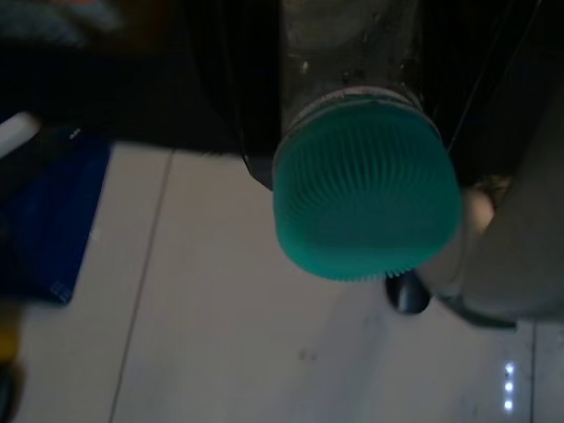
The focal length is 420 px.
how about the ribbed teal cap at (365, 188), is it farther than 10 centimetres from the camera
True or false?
False.
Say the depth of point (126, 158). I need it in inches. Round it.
Approximately 26 inches.
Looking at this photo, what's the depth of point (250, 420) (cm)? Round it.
Approximately 56 centimetres.
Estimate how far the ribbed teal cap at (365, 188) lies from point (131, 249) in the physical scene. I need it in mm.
Approximately 617 millimetres.
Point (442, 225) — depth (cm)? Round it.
Approximately 6 centimetres.
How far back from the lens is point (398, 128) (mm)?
Approximately 61 millimetres.
